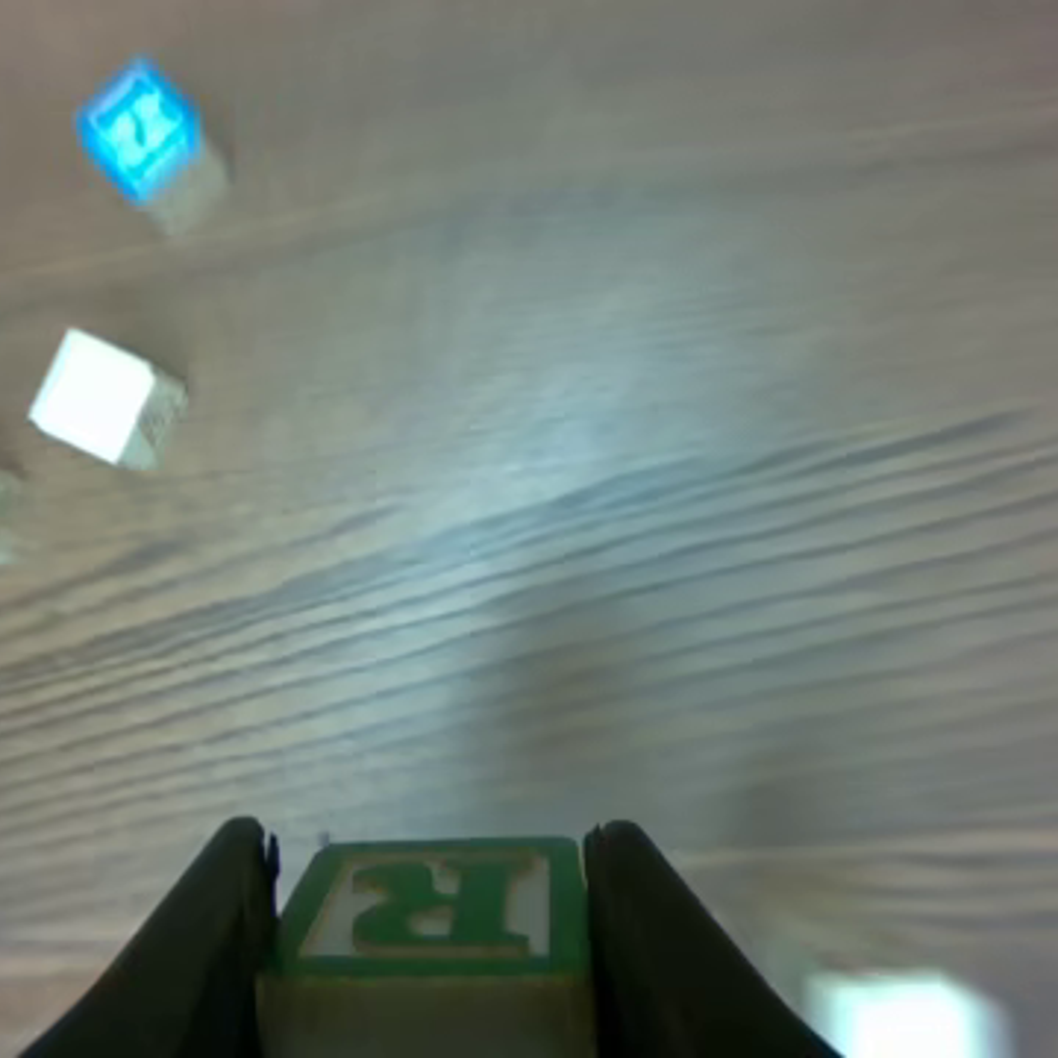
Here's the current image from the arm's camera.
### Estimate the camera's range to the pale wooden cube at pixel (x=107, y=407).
29.2 cm

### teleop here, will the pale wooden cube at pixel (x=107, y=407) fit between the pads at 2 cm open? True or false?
false

